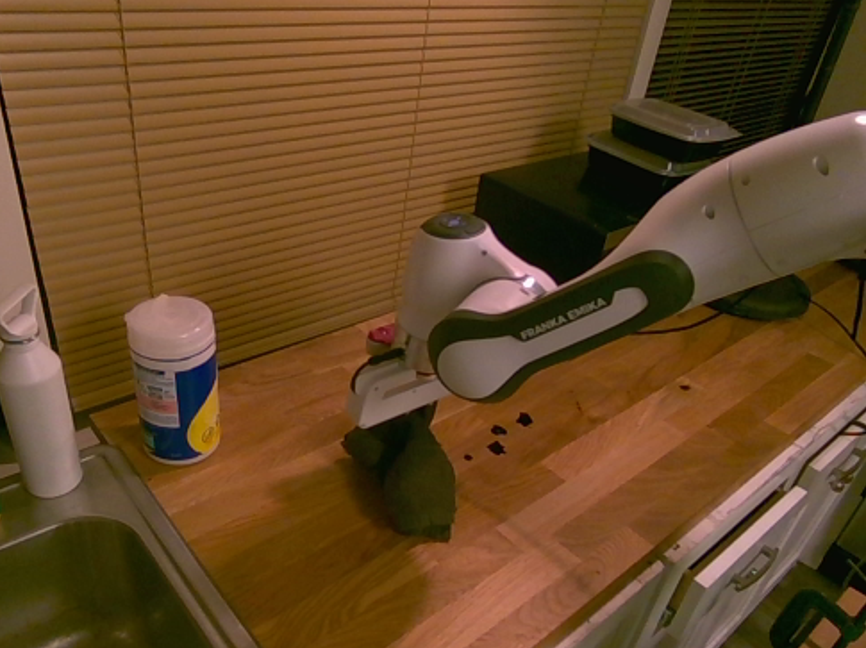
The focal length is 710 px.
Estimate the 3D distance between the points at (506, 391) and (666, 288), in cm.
17.6
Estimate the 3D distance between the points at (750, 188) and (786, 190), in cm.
2.5
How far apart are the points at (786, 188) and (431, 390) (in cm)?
45.5
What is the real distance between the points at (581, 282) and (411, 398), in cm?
31.3
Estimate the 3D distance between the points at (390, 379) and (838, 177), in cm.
46.8
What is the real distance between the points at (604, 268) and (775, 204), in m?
0.133
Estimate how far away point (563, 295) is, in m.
0.618
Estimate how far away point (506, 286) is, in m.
0.724
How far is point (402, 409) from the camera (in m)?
0.874
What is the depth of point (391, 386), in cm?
83.5
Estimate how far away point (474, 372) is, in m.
0.675
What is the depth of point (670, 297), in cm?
58.0
